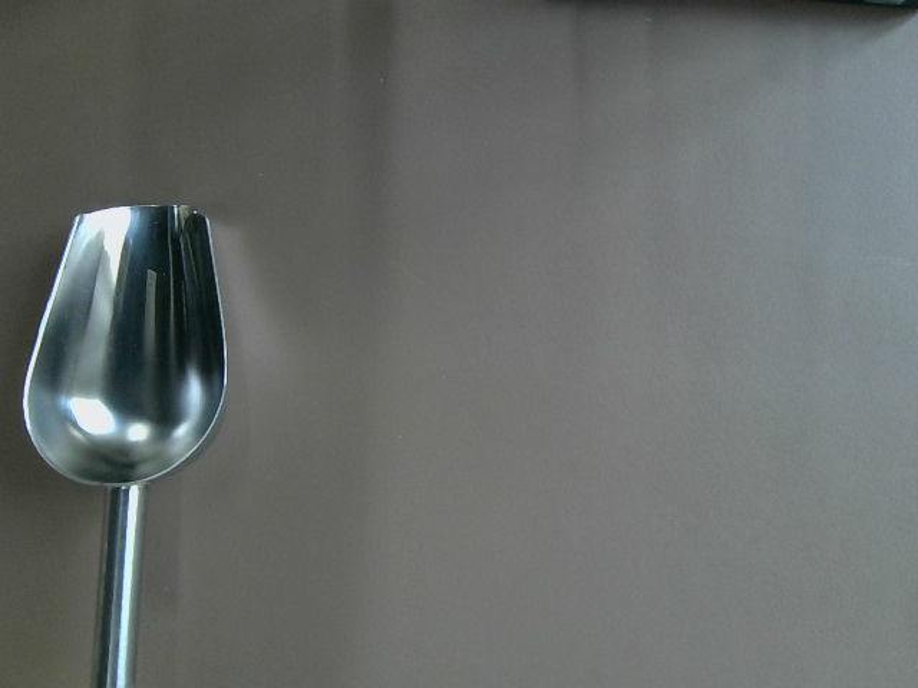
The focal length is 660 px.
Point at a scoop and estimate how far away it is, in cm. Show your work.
Position in the image: (126, 351)
Edge pixels: (24, 415), (186, 459)
Apparent size = √((186 - 24)² + (459 - 415)²) = 168 px
Physical size ≈ 7.7 cm
Depth = focal length · physical size / apparent size = 660 · 7.7 / 168 = 30.2 cm
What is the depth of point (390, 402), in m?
0.353
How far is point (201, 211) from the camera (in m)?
0.357
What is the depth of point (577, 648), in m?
0.349
